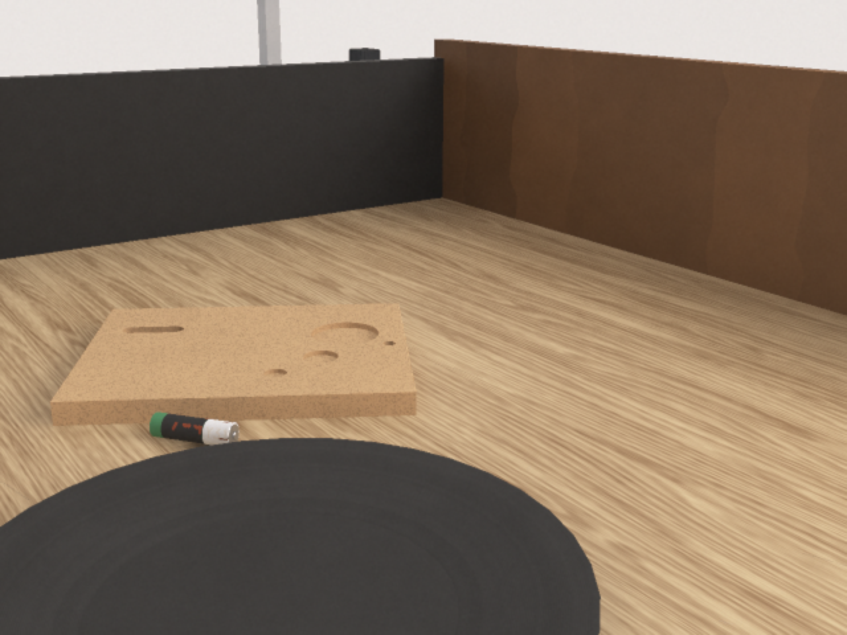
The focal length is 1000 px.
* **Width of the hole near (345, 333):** 1.9 in
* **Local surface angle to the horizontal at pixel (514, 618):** 13°
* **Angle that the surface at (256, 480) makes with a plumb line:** 76°
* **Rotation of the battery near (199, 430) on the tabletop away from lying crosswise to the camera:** 17°
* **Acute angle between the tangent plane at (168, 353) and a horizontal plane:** 0°
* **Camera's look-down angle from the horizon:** 19°
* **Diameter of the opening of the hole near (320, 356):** 0.9 in
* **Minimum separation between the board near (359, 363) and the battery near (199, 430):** 0.4 in
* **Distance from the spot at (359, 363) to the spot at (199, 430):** 4.9 in
